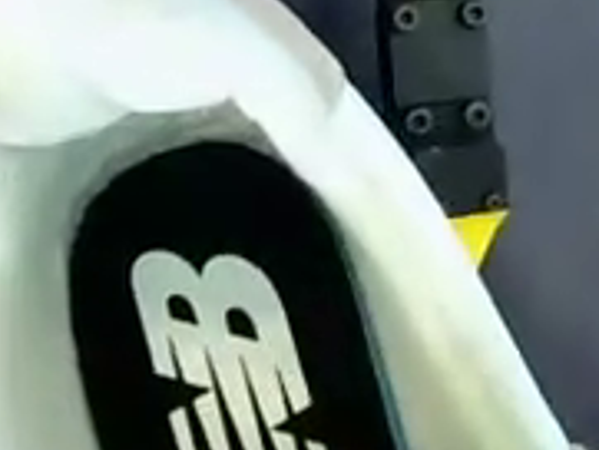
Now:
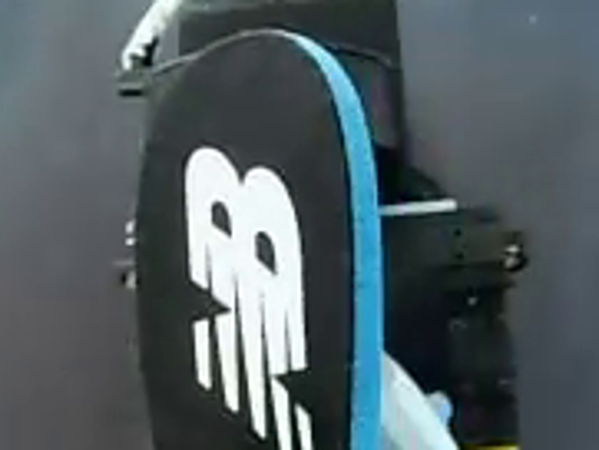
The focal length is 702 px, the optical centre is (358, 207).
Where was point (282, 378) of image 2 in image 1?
moved
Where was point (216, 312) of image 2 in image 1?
moved
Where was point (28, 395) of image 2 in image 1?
out of view
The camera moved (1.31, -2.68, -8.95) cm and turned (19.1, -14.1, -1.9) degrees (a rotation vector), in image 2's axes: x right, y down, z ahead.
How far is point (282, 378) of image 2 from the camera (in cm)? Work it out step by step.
In image 1: it moved, so can't triangulate
Depth ≈ 11.8 cm
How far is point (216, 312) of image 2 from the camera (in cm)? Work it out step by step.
In image 1: it moved, so can't triangulate
Depth ≈ 13.1 cm
